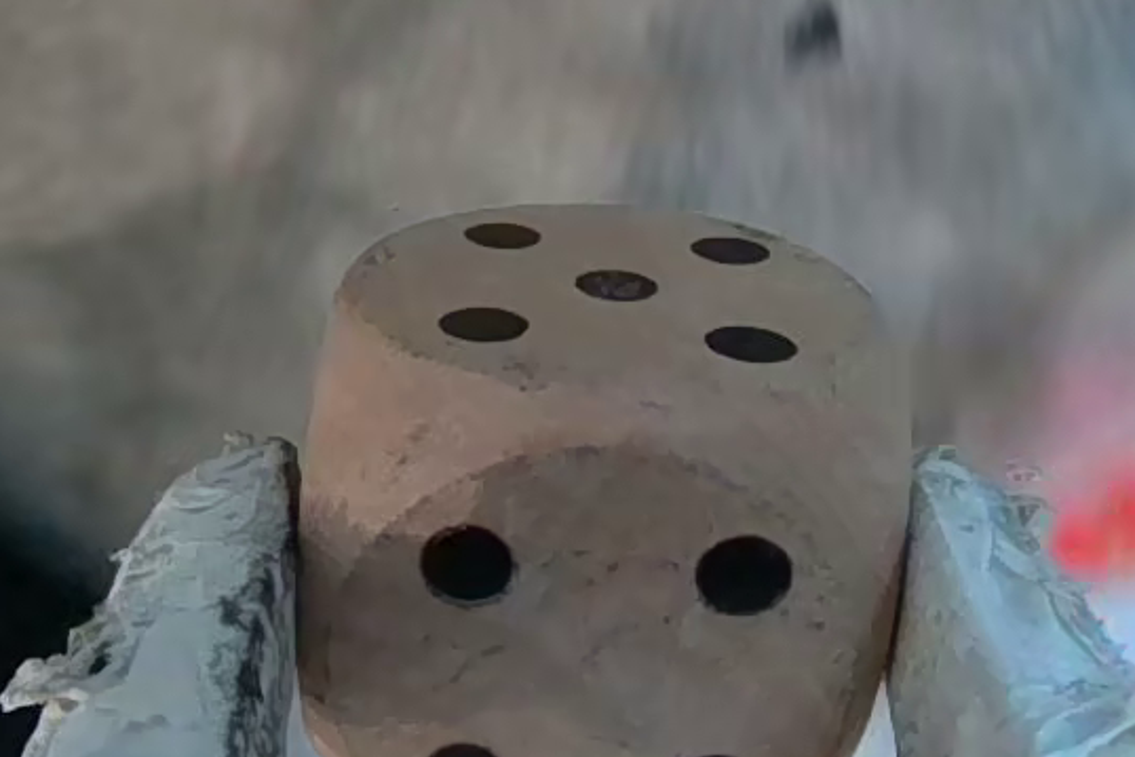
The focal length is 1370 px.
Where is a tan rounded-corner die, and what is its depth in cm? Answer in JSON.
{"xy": [602, 509], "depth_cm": 10.9}
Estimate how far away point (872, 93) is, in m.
0.33
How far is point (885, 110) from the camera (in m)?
0.33
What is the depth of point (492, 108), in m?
0.35
